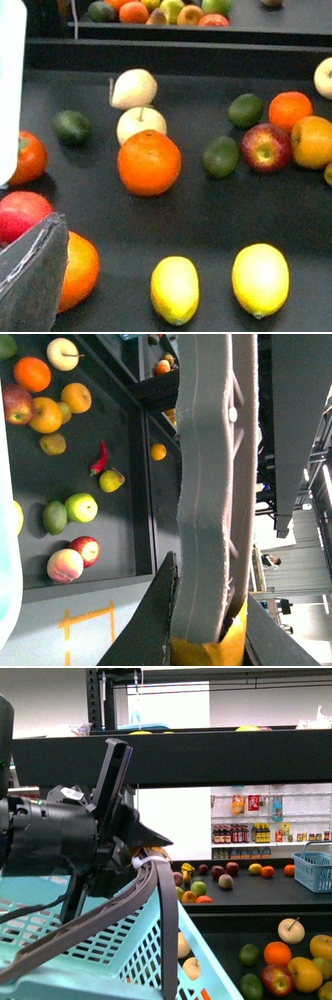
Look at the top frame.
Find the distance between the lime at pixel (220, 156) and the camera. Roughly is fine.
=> 0.77 metres
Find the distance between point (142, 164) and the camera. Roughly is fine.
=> 0.72 metres
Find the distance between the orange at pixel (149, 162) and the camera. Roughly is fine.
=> 0.72 metres
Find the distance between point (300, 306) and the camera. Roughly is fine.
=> 0.58 metres
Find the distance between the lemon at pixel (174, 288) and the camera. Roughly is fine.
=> 0.57 metres
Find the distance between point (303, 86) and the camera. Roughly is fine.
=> 1.02 metres
